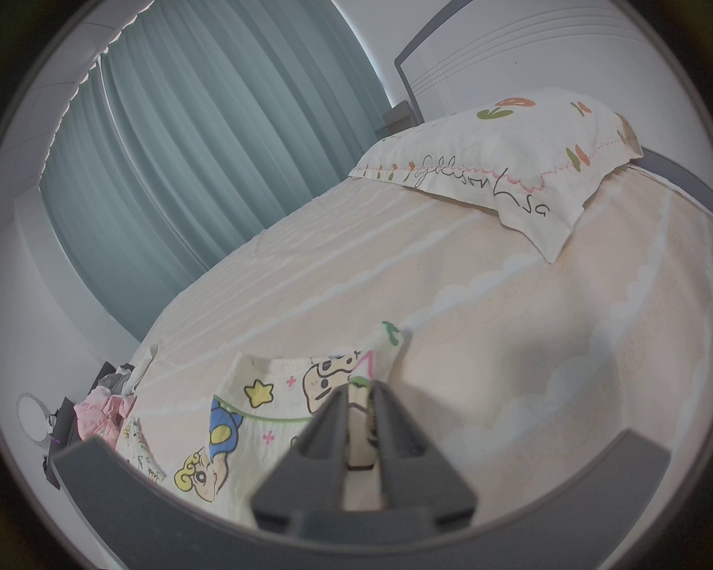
What distance is point [435, 344] from the camera at, in m?
~0.101 m
need distance point [357, 224] to point [454, 338]
(Unit: m)
~0.242 m
dist point [435, 344] to point [507, 291], in m?
~0.057 m
Point [454, 338] and point [357, 224]: how much farther off is the second one, in m?
~0.199 m
Find the depth of point [431, 302]. (Unit: m)
~0.124 m
Does the camera see point [507, 291] from a shorter distance than point [454, 207]?
yes
Point [202, 311] — depth, in m?
~0.391 m
